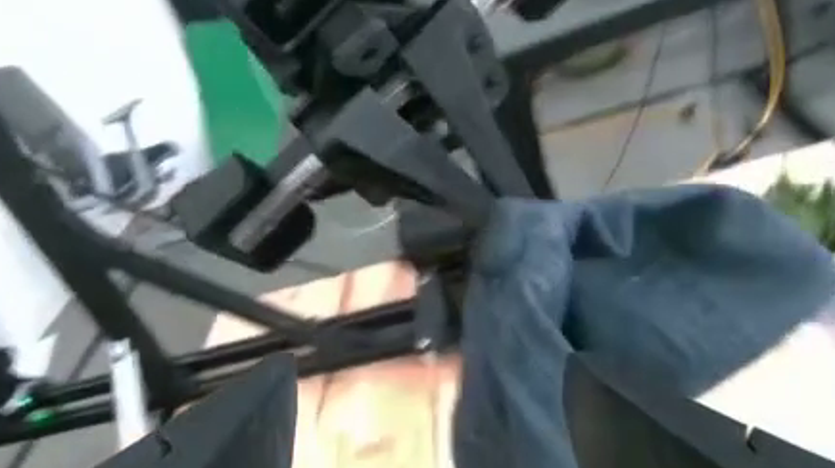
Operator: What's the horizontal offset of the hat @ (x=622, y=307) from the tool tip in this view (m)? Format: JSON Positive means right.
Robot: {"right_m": 0.055}
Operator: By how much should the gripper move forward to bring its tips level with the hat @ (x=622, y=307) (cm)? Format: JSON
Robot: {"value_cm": 6.1}
